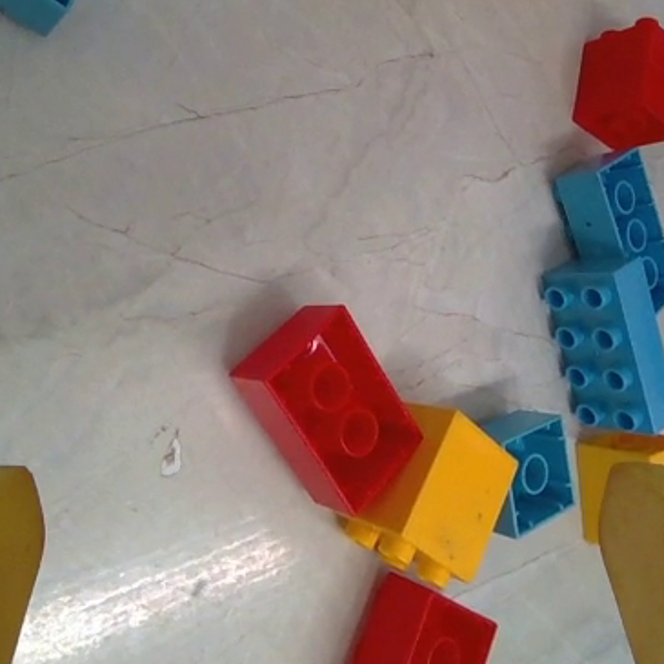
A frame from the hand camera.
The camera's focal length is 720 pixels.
To get the red brick located at x=328, y=408 to the red cube located at x=633, y=86, which way does it have to go in the frame: down or up?
Answer: up
Moving the red cube located at x=633, y=86 toward the long blue brick located at x=613, y=341: up or down, as seen in the picture?
Answer: down
Would the fingertips end up beyond the red cube located at x=633, y=86 if the gripper moved forward exactly 10 cm? (yes/no)
Answer: No.
Is a rightward move of the red cube located at x=633, y=86 required to bring it in line with the stationary gripper? (yes/no)
Answer: No.
To be at the red cube located at x=633, y=86, must the red brick located at x=328, y=408 go farther from the camera or closer to it?
Answer: farther
Imagine someone sliding the red brick located at x=328, y=408 over to the red cube located at x=633, y=86. Right or left, in the image?
Answer: right
